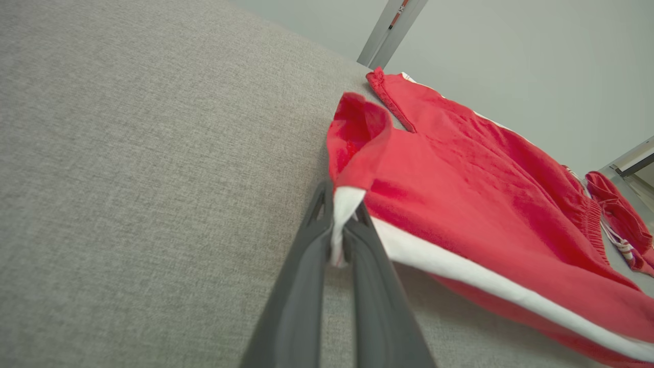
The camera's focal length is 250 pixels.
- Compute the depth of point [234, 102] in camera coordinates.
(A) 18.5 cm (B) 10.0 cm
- (A) 18.5 cm
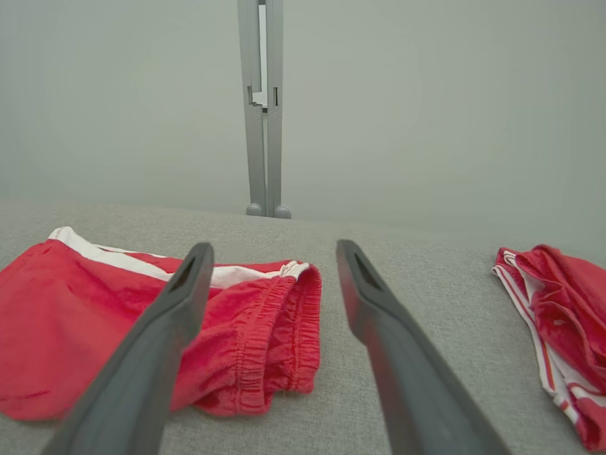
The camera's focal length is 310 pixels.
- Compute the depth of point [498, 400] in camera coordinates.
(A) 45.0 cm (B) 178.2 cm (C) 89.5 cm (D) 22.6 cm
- (D) 22.6 cm
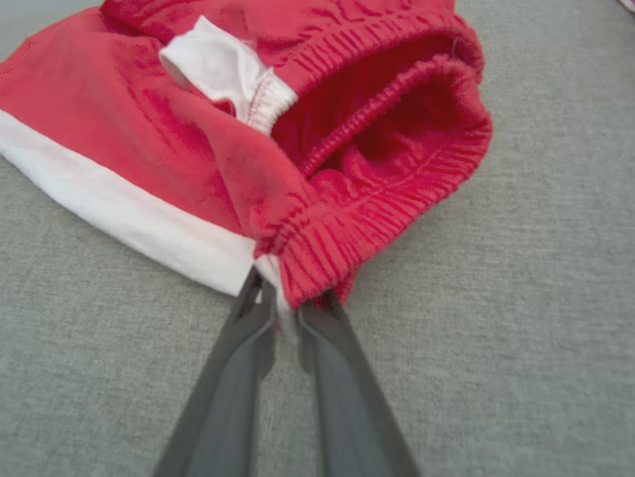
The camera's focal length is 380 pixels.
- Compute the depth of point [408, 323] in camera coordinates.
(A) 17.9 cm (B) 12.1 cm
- (B) 12.1 cm
